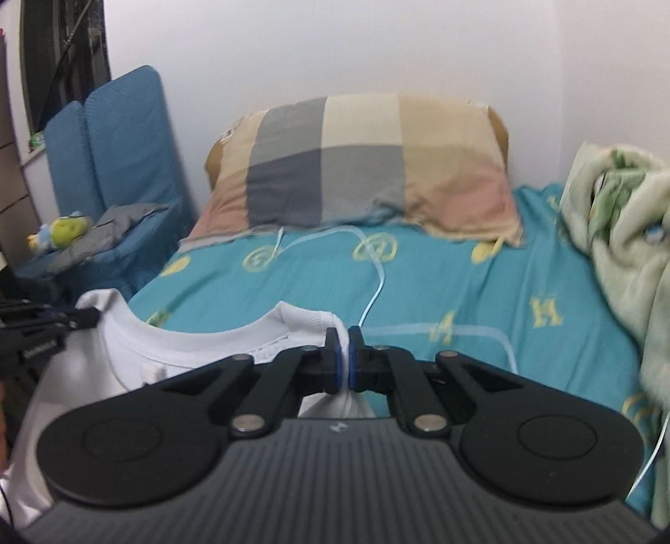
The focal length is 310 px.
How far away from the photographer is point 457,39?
64.6cm

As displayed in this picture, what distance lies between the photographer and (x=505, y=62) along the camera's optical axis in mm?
654

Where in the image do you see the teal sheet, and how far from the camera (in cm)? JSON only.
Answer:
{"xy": [503, 293], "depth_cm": 37.6}

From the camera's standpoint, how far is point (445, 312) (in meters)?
0.35

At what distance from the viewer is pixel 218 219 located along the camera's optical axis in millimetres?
648

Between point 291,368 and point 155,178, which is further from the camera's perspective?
point 155,178

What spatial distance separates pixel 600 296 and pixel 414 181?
39.2 cm

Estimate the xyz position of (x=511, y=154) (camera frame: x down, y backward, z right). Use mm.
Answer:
(-308, -781, 499)

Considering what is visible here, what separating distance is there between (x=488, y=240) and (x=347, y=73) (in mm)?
580

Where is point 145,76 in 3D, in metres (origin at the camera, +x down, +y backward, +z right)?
(-0.624, -0.767, -0.667)

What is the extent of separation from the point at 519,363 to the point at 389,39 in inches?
31.65

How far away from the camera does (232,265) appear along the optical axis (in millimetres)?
512

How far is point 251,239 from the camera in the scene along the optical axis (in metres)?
0.58

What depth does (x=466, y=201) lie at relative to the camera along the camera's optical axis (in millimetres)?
545

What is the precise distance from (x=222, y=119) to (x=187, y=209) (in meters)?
0.34

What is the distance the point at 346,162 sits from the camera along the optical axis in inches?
24.08

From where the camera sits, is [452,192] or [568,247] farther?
[452,192]
